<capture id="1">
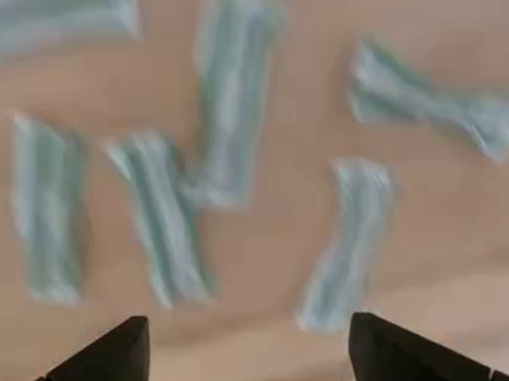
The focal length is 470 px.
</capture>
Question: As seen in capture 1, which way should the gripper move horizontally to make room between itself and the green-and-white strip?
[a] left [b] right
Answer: b

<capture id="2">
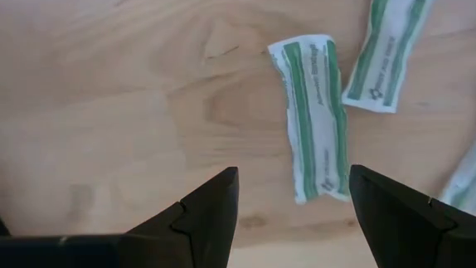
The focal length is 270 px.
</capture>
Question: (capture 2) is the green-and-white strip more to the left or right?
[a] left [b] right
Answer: b

